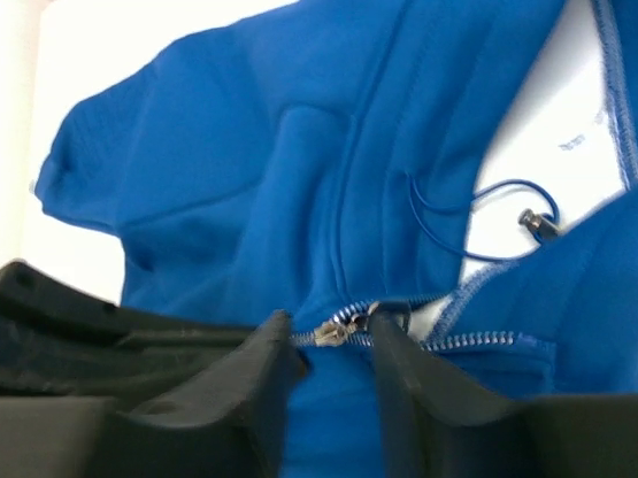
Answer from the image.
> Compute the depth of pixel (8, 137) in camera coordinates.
30 inches.
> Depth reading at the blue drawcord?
9 inches.
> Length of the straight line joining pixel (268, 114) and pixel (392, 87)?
4 inches.
